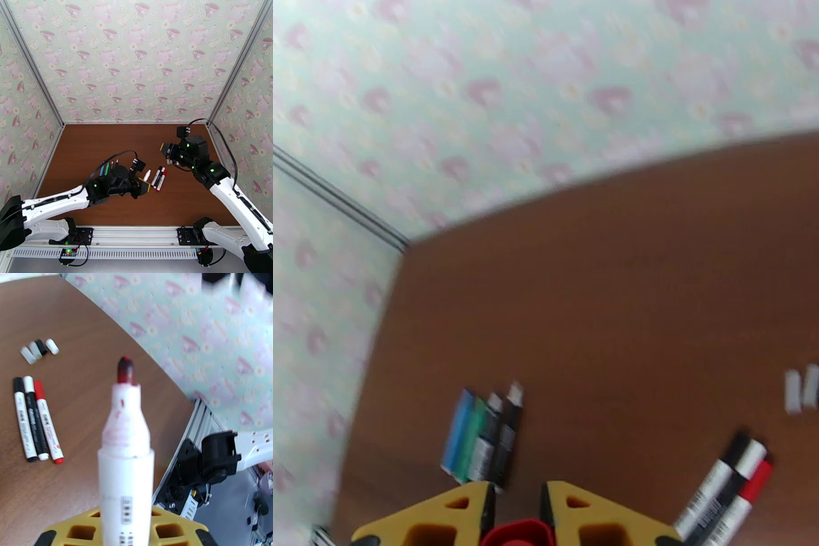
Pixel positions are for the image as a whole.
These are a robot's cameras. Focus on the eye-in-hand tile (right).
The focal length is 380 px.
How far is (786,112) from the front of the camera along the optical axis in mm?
422

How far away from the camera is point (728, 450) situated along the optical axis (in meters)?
0.283

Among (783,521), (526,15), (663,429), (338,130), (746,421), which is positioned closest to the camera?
(783,521)

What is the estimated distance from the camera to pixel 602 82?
1.549 feet

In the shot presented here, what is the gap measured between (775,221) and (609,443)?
1.026 ft

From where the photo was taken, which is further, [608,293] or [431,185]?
[431,185]

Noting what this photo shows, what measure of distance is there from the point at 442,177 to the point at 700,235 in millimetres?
489

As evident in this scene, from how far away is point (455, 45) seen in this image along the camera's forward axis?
17.41 inches

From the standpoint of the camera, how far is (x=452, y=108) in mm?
547

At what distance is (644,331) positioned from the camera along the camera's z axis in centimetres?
40.9

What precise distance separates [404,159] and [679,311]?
0.552 m

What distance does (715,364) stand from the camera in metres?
0.343

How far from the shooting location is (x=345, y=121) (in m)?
0.574

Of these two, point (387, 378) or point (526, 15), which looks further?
point (387, 378)

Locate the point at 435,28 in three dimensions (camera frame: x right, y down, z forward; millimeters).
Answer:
(-144, -340, 416)

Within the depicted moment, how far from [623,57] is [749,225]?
0.265 m

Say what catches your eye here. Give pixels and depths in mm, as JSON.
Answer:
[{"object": "red pen cap", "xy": [756, 480], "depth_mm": 250}]

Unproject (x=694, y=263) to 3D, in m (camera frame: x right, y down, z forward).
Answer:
(0.171, -0.013, 0.412)
